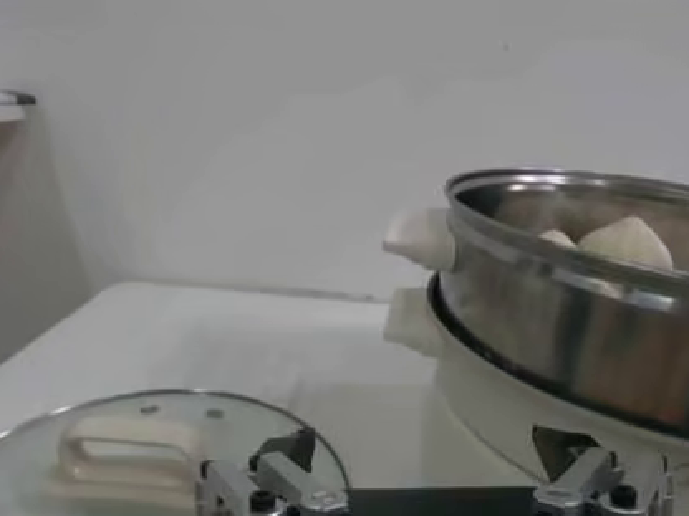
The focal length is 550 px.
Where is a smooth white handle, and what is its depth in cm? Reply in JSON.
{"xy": [419, 240], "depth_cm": 32.7}
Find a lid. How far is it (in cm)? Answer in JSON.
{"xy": [55, 515], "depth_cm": 35.4}
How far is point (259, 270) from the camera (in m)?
0.71
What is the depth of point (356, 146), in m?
0.65
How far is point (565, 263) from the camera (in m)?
0.24
